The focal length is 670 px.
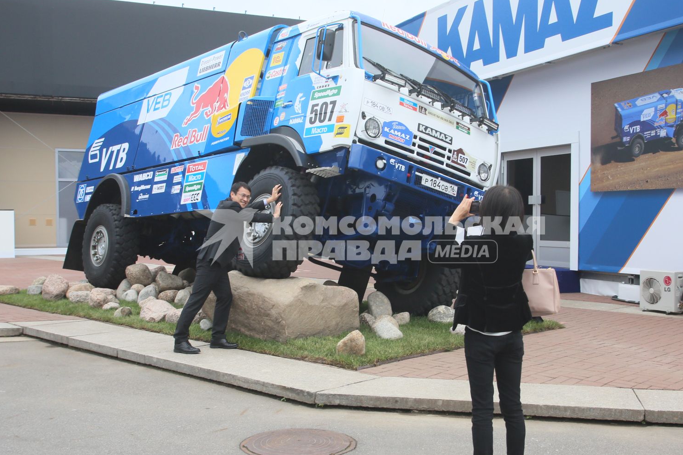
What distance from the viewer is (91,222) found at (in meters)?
10.9

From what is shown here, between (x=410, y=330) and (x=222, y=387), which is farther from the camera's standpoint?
(x=410, y=330)

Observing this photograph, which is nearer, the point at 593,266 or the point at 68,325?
the point at 68,325

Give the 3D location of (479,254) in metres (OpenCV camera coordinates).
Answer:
(0.74, 0.15, 3.56)

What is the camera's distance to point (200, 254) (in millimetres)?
6982

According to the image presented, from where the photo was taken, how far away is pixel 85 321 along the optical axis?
29.9 ft

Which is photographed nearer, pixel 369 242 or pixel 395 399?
pixel 395 399

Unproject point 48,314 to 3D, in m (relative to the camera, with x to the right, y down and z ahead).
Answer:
(-4.30, 1.28, 9.94)

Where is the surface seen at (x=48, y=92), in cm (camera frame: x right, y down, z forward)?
(-984, -455, 2287)

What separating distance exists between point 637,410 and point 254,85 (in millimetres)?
5567

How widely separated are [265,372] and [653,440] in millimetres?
3223

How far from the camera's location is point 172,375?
21.0 ft

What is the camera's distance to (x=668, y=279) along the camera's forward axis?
371 inches

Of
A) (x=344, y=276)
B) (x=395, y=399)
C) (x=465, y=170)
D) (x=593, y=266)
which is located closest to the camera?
(x=395, y=399)

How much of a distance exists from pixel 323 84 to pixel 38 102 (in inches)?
792

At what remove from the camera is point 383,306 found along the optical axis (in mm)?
8484

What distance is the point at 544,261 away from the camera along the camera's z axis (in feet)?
41.1

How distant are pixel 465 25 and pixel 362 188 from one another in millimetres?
7722

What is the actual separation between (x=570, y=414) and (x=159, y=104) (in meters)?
7.55

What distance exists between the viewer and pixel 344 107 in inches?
268

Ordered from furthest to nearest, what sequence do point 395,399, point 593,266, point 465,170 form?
point 593,266, point 465,170, point 395,399

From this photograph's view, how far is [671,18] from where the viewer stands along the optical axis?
9620 millimetres

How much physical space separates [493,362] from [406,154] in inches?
153
